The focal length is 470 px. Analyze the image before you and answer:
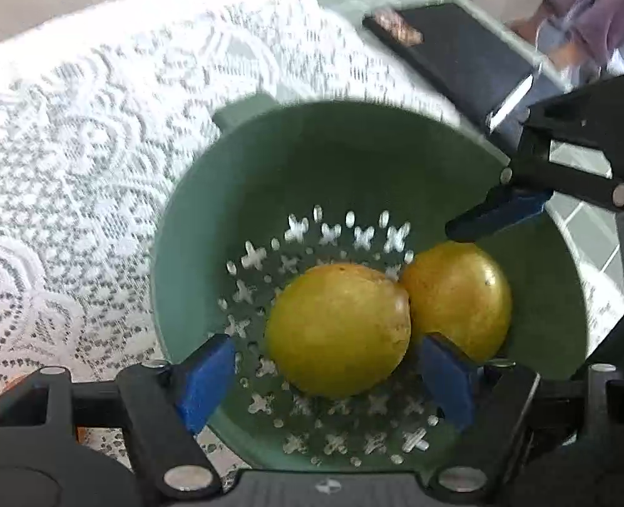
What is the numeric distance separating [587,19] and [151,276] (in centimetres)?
133.7

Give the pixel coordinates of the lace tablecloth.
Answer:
[31, 188]

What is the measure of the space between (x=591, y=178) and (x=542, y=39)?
135.6 centimetres

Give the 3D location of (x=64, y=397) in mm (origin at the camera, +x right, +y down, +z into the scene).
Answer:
(-49, 29, 81)

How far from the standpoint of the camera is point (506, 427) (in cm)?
7.6

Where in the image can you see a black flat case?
(457,54)

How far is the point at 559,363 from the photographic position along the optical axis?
201mm

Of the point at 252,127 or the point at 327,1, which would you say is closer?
the point at 252,127

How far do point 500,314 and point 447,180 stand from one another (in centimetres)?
8.5

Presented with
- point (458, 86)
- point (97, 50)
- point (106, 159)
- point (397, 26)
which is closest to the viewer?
point (106, 159)

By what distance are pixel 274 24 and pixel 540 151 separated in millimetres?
305

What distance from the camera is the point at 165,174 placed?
11.38 inches

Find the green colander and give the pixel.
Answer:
(225,214)

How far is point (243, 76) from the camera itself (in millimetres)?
347

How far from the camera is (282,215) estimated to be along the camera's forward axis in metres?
0.271

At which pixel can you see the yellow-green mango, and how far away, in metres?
(338, 329), 0.194 metres

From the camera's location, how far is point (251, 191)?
9.38 inches

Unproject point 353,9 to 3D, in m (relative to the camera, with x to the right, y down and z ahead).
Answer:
(0.041, -0.248, 0.428)

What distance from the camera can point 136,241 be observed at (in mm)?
261

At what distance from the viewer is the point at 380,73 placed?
37.9 centimetres

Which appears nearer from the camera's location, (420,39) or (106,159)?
(106,159)
